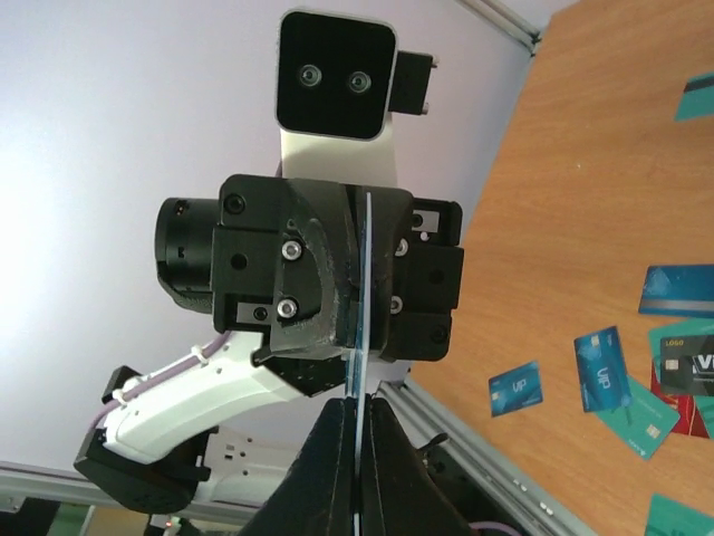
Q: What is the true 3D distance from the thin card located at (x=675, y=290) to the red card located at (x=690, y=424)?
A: Straight line: 12.5 centimeters.
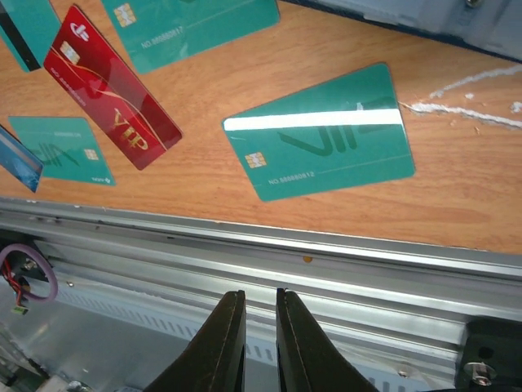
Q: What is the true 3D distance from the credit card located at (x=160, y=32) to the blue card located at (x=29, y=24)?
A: Straight line: 8.8 centimeters.
